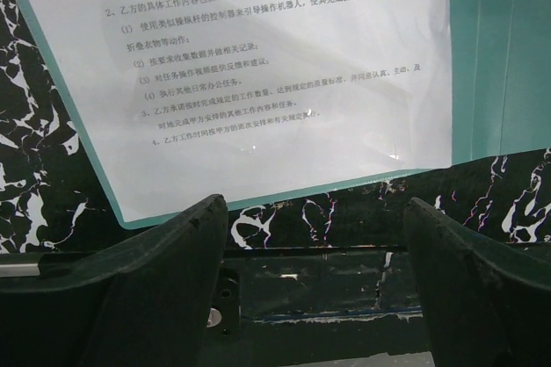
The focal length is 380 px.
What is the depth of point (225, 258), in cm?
26.8
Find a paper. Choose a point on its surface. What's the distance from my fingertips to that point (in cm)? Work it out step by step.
Where the fingertips would meet: pixel (314, 205), depth ≈ 14.9 cm
Paper: pixel (248, 60), depth ≈ 20.5 cm
Ahead = object depth − fingertip depth = 20.5 − 14.9 = 5.6 cm
Right of the fingertips ≈ -3.6 cm
Down from the fingertips ≈ -7.2 cm
Total distance = √(ahead² + right² + down²) = √(5.6² + (-3.6)² + (-7.2)²) = 9.8 cm
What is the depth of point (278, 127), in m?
0.225
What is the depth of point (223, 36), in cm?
19.7
